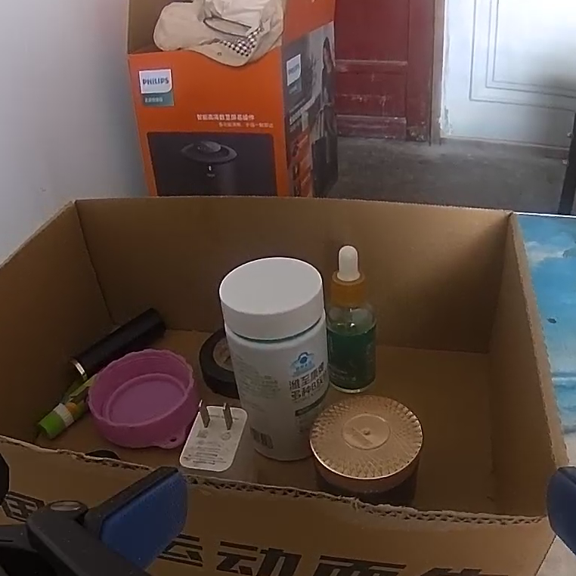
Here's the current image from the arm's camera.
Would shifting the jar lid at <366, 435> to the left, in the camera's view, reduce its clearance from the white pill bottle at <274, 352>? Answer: yes
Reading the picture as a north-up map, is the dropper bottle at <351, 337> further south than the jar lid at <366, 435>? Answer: no
